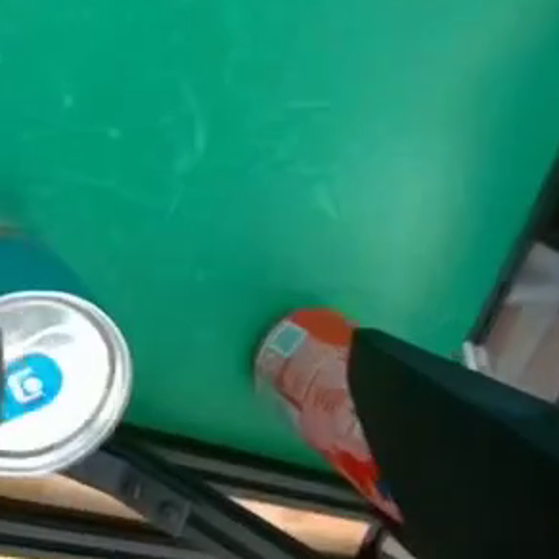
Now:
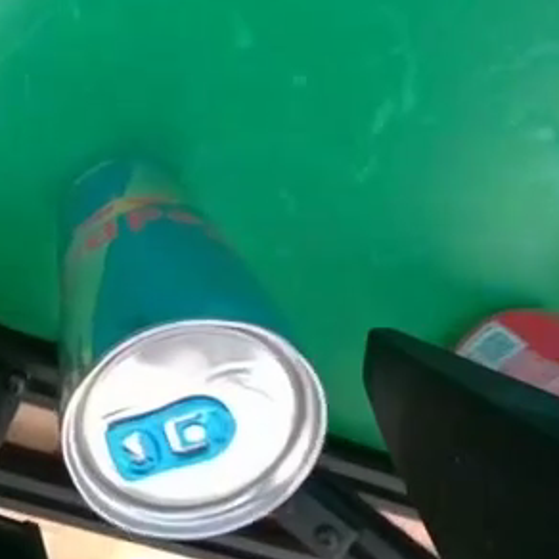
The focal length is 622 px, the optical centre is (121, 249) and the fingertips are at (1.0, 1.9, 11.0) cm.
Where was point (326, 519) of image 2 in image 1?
[167, 496]
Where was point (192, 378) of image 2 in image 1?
[26, 340]
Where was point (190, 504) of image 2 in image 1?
[40, 449]
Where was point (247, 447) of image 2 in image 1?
[74, 392]
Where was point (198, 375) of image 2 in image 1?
[30, 337]
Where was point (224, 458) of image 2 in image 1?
[58, 403]
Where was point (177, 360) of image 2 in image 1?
[13, 328]
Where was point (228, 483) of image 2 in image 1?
[64, 426]
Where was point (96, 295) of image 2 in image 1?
out of view
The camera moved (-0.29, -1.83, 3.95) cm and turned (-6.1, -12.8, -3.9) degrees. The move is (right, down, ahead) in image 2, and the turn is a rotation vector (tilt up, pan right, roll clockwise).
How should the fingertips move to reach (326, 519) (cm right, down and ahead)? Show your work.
Match in image 1: (167, 496)
Lens distortion: small
Without the rotation = (167, 496) rotated by (6.1, 12.8, 3.9) degrees = (292, 437)
Parallax in y = 437 - 519 = -82 px
Pixels from centre = 437 - 249 = 188 px
Depth = (focal length * move down - pixels from centre * move ahead) / parallax = (622 * (-1.83) - 188 * 3.95) / (-82) = (-1138.26 - 742.6) / (-82) = -1880.86 / (-82) = 22.9 cm
Right of the camera = (x - centre x) * depth / focal length = (326 - 121) * 22.9 / 622 = 7.5 cm
Down from the camera = (y - centre y) * depth / focal length = (519 - 249) * 22.9 / 622 = 9.9 cm
From the fingertips = (right, down, depth) - fingertips = (7.5, 9.9, 22.9) - (1.0, 1.9, 11.0) = (6.5, 8.0, 11.9) cm
Is that point where the fingertips would close? no
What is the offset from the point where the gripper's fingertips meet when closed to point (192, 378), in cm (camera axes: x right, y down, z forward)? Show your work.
Match in image 1: (26, 340)
Lens distortion: small
Without the rotation = (26, 340) rotated by (6.1, 12.8, 3.9) degrees = (162, 271)
Parallax in y = 271 - 378 = -107 px
Pixels from centre = 271 - 249 = 22 px
Depth = (focal length * move down - pixels from centre * move ahead) / parallax = (622 * (-1.83) - 22 * 3.95) / (-107) = (-1138.26 - 86.9) / (-107) = -1225.16 / (-107) = 11.5 cm
Right of the camera = (x - centre x) * depth / focal length = (192 - 121) * 11.5 / 622 = 1.3 cm
Down from the camera = (y - centre y) * depth / focal length = (378 - 249) * 11.5 / 622 = 2.4 cm
From the fingertips = (right, down, depth) - fingertips = (1.3, 2.4, 11.5) - (1.0, 1.9, 11.0) = (0.3, 0.5, 0.5) cm
Is that point where the fingertips would close? yes
